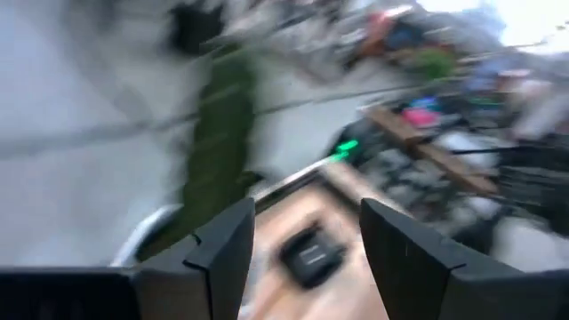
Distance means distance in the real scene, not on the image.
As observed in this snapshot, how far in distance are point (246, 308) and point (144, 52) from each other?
3375 mm

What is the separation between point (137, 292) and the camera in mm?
35

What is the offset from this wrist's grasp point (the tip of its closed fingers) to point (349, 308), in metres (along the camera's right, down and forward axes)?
(0.100, 0.233, 0.385)

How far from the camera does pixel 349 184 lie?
2.677ft

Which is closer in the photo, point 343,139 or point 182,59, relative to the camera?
point 343,139

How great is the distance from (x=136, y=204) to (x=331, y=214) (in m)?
1.297

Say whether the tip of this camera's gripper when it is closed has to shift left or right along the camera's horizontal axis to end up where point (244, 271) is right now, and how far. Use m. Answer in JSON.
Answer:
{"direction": "left", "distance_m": 0.023}

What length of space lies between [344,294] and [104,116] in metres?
2.138

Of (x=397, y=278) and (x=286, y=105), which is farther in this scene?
(x=286, y=105)

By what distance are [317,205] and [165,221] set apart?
451 mm

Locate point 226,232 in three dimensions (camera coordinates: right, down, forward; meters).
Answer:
(-0.015, 0.018, 0.074)

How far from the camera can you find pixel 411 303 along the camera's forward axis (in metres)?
0.072

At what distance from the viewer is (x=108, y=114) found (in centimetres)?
206.6

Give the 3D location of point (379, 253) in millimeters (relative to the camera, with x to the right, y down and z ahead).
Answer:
(29, 29, 90)

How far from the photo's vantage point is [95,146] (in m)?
1.779

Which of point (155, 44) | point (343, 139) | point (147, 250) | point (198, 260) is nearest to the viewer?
point (198, 260)

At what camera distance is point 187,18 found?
2.922m

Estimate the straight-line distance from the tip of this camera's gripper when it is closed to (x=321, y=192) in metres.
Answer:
0.640

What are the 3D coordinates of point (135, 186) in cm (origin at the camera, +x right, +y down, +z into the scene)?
(-88.0, 14.1, 167.2)

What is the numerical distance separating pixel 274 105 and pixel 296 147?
2.531ft

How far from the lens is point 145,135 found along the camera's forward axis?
205.4 centimetres

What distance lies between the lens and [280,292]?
0.461 meters

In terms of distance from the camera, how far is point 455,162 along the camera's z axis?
4.914ft

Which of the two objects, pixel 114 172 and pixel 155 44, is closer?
pixel 114 172

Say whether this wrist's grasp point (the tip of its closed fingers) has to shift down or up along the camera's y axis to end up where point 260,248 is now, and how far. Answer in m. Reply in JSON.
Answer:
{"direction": "down", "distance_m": 0.136}

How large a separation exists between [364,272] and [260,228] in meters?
0.228

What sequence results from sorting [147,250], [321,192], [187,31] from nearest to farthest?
[147,250] → [321,192] → [187,31]
